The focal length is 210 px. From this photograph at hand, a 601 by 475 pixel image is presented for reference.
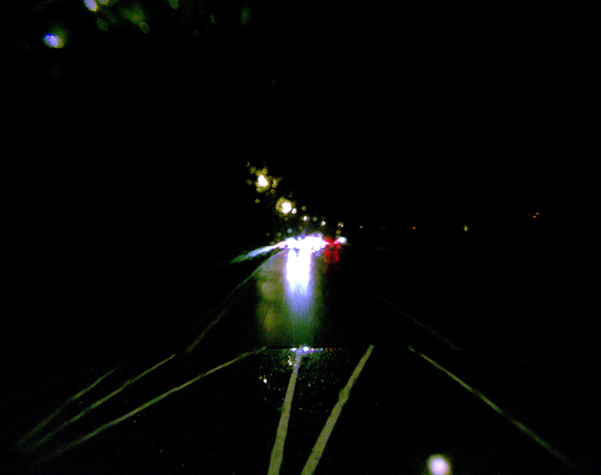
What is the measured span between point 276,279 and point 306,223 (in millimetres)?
60645

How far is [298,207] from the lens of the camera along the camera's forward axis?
141 feet

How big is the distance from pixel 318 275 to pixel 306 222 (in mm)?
60212

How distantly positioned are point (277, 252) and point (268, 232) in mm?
53657

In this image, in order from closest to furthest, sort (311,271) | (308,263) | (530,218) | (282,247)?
(311,271)
(308,263)
(530,218)
(282,247)

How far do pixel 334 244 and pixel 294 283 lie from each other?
18727mm

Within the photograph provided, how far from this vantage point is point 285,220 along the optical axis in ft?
143

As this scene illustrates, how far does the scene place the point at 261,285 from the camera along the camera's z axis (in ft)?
24.5

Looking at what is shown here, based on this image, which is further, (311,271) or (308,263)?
(308,263)

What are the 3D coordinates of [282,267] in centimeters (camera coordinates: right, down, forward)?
(-102, 153, 1152)

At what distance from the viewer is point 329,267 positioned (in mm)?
11437

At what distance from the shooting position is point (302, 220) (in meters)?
68.7

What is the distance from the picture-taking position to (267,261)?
14287mm

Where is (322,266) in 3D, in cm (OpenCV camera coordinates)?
(116, 150, 1185)

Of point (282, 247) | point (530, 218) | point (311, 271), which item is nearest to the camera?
point (311, 271)

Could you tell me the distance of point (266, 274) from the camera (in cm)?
987

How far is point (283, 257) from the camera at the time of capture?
17.9 metres

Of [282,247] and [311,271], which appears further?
[282,247]

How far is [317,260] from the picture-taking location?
14.8 m

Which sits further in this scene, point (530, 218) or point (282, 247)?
point (282, 247)

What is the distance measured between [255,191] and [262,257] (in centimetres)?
588

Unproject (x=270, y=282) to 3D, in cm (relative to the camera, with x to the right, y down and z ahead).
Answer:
(-117, 160, 801)

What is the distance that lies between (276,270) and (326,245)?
51.8ft
